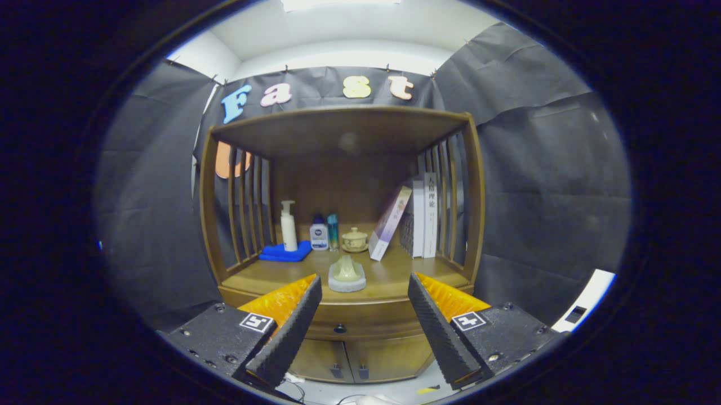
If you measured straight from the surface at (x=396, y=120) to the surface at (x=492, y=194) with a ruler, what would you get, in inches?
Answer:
Measured in 3D, the distance from the surface at (x=396, y=120) to the surface at (x=492, y=194) is 30.4 in.
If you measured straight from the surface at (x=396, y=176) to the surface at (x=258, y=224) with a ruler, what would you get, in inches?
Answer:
Measured in 3D, the distance from the surface at (x=396, y=176) to the surface at (x=258, y=224) is 19.9 in.
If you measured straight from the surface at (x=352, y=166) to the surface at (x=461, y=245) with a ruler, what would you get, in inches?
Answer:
Measured in 3D, the distance from the surface at (x=352, y=166) to the surface at (x=461, y=245) is 36.2 in.
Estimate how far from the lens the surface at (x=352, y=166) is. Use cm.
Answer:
The camera is separated from the surface at (x=352, y=166) by 62.3 cm.
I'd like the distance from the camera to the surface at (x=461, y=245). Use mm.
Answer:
The camera sees the surface at (x=461, y=245) at a depth of 1044 mm.
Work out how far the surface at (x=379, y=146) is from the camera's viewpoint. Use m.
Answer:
From the lens, the surface at (x=379, y=146) is about 0.522 m away.
